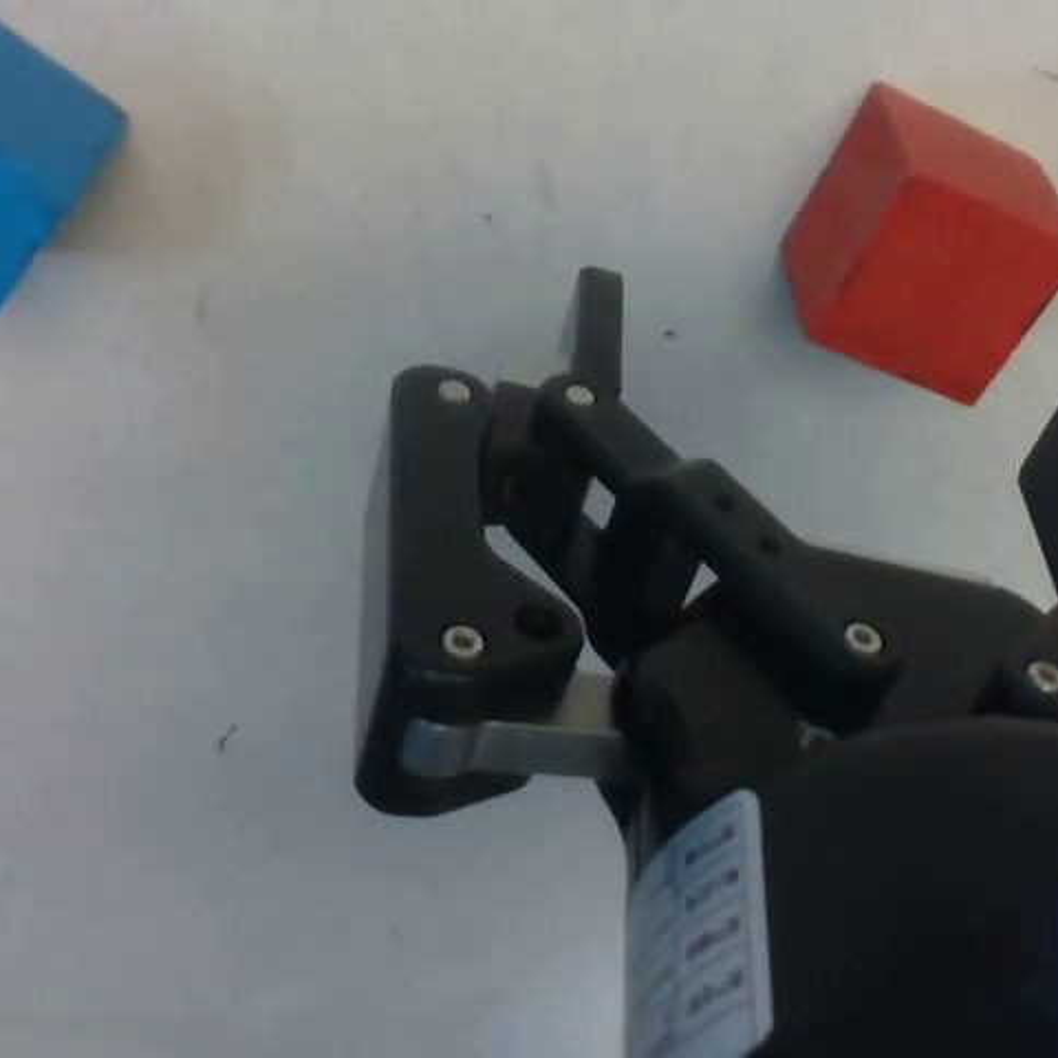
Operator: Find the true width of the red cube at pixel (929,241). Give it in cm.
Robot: 6.7
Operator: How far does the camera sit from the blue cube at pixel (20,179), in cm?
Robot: 28.5
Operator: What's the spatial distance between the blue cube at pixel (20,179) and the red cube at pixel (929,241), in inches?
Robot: 7.7
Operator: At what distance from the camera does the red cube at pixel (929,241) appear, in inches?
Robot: 11.9
